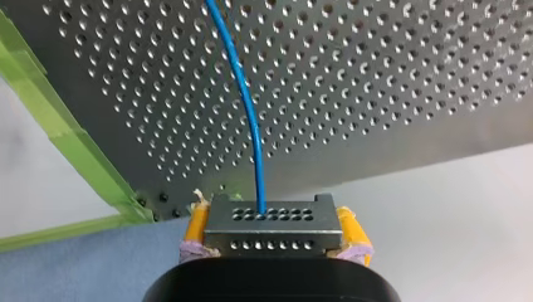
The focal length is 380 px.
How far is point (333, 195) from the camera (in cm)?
44.4
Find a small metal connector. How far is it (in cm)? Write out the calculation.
Pixel: (270, 237)
Opposite edges: (206, 225), (340, 225)
Size in pixels = 340 − 206 = 134 px
True size ≈ 4.4 cm
Distance from the camera = focal length × true size ÷ size in pixels = 380 × 4.4 ÷ 134 = 12.5 cm
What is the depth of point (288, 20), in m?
0.303
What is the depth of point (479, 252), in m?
0.514
